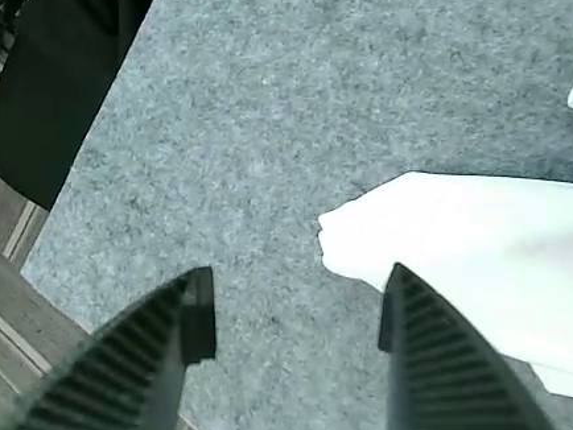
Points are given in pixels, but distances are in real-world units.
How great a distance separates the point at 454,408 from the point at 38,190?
78.5 cm

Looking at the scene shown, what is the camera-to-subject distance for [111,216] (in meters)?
0.355

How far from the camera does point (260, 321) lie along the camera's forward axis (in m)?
0.317

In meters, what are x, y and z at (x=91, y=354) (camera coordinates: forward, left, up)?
(0.101, 0.033, -0.024)

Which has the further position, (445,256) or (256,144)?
(256,144)

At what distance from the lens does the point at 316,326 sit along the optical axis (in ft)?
1.003

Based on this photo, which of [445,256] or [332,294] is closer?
[445,256]

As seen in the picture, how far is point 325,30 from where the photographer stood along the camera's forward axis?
1.003 feet

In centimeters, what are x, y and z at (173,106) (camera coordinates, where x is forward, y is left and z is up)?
(34.0, 6.6, 6.3)

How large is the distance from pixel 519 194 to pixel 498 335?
0.056 metres

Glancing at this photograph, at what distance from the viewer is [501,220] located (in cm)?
22.6

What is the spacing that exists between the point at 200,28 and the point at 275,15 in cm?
4.7

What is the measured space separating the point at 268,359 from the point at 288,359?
11mm

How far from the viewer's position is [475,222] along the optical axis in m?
0.230

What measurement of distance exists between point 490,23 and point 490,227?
106 millimetres

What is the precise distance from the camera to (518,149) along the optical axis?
0.271 meters

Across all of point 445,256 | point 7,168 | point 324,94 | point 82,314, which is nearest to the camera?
point 445,256

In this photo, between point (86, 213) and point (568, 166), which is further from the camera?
point (86, 213)

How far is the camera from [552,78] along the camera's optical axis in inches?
10.48

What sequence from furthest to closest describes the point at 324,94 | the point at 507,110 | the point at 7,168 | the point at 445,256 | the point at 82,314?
the point at 7,168 → the point at 82,314 → the point at 324,94 → the point at 507,110 → the point at 445,256

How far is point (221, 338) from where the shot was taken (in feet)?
1.071

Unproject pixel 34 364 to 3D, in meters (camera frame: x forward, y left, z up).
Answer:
(1.192, 0.507, -0.302)

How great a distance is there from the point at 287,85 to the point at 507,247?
143mm
